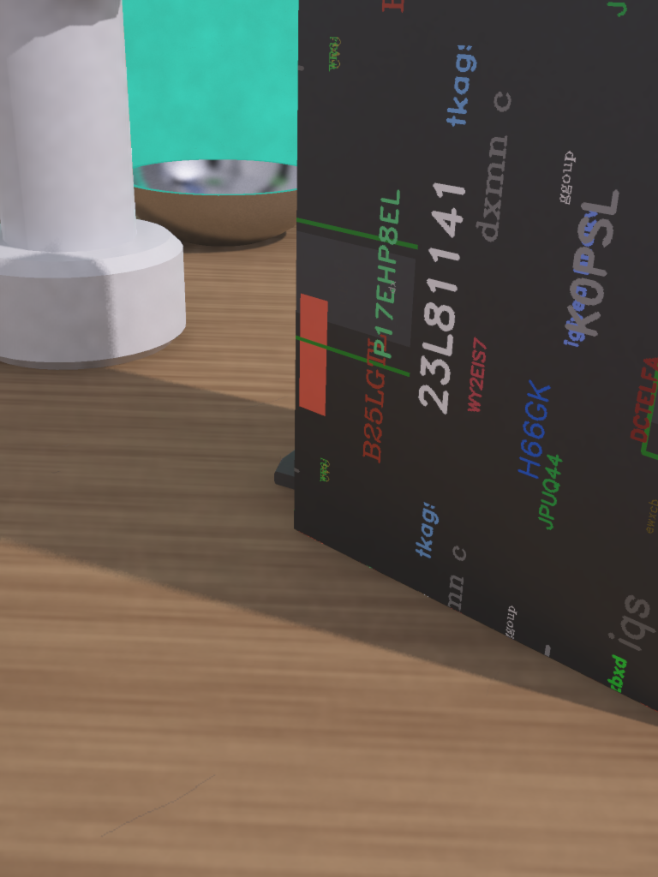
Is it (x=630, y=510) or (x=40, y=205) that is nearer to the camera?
(x=630, y=510)

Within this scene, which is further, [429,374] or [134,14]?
[134,14]

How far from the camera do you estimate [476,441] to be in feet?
0.563

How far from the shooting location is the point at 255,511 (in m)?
0.223

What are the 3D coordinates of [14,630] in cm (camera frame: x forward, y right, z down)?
(18.0, -6.0, 3.6)

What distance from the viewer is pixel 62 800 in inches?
5.63

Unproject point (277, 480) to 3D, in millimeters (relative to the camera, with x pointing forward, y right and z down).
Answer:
(234, -13, 10)

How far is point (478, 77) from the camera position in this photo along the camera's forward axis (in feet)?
0.490

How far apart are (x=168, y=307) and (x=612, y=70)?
20.1 centimetres

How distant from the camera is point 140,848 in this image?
0.135 m

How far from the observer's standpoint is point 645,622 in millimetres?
159

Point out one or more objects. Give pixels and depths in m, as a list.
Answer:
- bowl (218,211): 0.419 m

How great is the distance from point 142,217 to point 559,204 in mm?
327

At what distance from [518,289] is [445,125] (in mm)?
29

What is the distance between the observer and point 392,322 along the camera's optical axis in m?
0.177

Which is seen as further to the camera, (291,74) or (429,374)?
(291,74)

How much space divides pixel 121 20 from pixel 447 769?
24.3 cm

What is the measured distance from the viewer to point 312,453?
0.203 m
